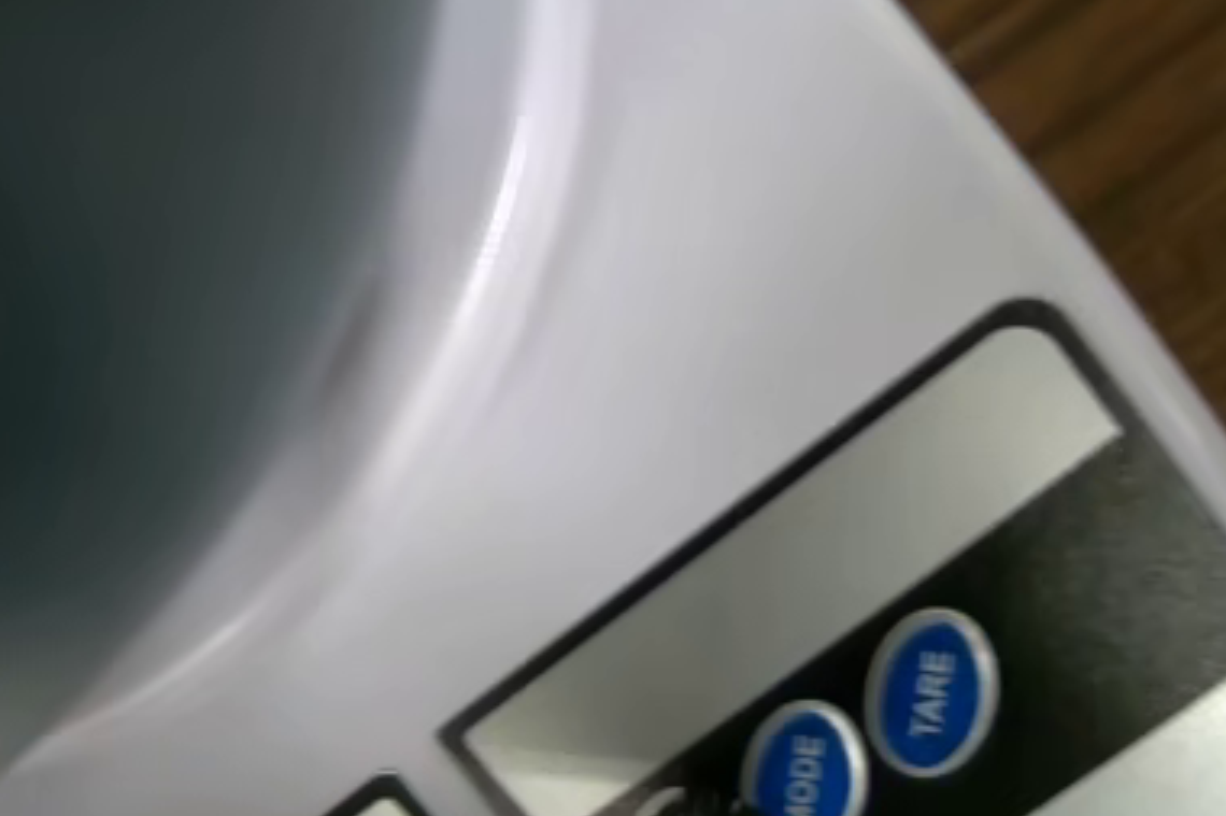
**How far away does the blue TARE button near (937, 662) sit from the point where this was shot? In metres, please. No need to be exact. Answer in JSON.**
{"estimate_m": 0.09}

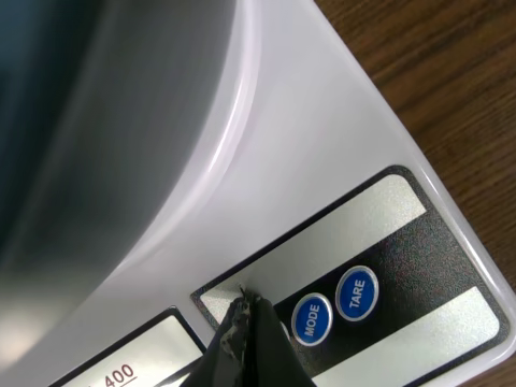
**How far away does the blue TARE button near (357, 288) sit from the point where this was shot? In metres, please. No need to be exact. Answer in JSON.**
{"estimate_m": 0.09}

